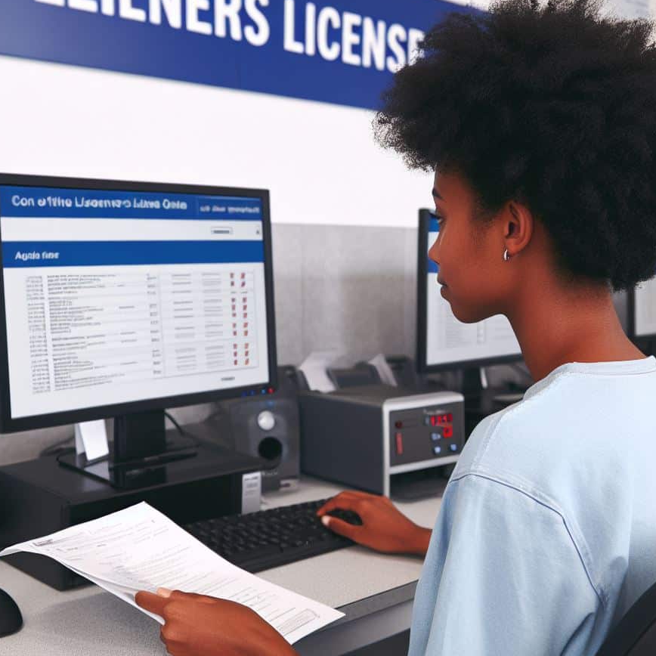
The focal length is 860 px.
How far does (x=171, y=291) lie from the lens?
4.53 feet

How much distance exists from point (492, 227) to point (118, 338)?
2.29ft

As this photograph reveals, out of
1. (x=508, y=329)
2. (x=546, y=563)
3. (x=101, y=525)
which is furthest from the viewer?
(x=508, y=329)

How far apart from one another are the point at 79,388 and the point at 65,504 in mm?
185

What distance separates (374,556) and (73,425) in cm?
62

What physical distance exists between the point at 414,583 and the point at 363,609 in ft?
0.34

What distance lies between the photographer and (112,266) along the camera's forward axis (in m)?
1.31

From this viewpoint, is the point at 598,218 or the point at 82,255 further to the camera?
the point at 82,255

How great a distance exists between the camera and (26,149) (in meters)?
1.55

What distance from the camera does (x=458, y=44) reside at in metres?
0.82

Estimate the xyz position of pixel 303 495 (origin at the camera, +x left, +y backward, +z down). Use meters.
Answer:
(0.05, -1.59, 0.31)

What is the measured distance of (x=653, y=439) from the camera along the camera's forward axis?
0.73m

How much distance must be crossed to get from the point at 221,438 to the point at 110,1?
0.85 m

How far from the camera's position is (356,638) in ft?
3.56

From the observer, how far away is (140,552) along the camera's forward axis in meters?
1.07

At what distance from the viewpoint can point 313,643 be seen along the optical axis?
1028 millimetres

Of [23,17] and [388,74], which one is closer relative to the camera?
[23,17]

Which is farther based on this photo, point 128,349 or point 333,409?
point 333,409

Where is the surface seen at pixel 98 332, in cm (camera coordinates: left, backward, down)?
(34, -129, 1)

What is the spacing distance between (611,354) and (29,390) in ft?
2.65

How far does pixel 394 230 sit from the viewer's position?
2150 mm

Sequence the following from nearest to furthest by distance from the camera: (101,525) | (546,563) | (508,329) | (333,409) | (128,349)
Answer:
(546,563)
(101,525)
(128,349)
(333,409)
(508,329)

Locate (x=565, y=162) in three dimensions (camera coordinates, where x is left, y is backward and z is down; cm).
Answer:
(-21, -75, -14)
